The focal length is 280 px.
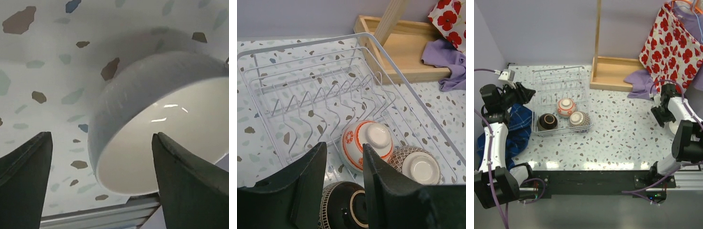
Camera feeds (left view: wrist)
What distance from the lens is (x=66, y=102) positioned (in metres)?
0.21

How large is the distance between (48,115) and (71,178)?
10.4cm

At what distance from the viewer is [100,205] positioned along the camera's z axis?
371mm

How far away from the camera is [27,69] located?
17.7 centimetres

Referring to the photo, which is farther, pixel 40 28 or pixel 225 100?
pixel 225 100

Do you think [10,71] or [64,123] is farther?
[64,123]

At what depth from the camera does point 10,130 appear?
21.2 centimetres

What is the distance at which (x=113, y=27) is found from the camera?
0.18 m

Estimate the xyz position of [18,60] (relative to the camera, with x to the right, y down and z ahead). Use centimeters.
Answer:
(-6.1, -3.4, 17.0)

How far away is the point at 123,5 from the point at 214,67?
6.7cm

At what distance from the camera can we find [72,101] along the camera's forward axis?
0.21 metres

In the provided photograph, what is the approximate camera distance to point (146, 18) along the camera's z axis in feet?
0.60

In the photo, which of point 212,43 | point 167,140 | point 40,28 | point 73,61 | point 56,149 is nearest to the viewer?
point 167,140

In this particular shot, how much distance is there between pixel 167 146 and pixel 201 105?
0.359 feet

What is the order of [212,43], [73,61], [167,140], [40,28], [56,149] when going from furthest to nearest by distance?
[56,149], [212,43], [73,61], [40,28], [167,140]

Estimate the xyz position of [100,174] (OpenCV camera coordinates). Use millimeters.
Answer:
(-9, 38, 177)

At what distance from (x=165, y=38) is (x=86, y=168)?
6.27 inches

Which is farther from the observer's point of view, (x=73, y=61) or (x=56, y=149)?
(x=56, y=149)

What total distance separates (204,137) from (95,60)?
106 millimetres

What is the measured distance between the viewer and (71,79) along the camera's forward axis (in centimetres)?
19.7

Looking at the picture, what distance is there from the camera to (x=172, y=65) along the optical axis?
0.15 m

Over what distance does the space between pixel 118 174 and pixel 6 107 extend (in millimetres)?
94

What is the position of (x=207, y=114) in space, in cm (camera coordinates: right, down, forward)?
(7.1, 0.0, 21.4)
